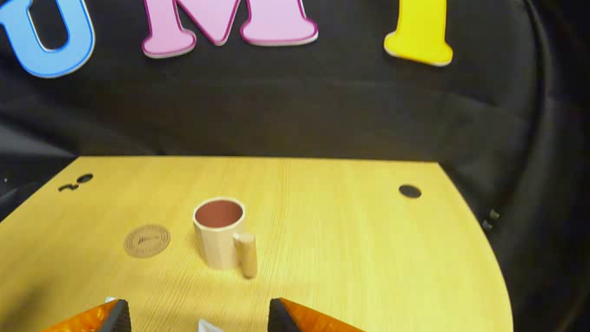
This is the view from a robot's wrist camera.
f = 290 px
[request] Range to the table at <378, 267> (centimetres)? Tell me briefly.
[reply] The depth is 40.8 cm.
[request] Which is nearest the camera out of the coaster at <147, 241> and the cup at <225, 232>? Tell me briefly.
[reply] The cup, by the look of it.
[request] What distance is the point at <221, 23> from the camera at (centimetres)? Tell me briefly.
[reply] 47.2 cm.
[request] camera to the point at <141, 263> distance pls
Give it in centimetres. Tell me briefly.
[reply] Close to 38.8 cm.
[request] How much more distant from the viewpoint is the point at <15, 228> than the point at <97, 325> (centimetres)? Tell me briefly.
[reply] The gap is 32.5 cm.
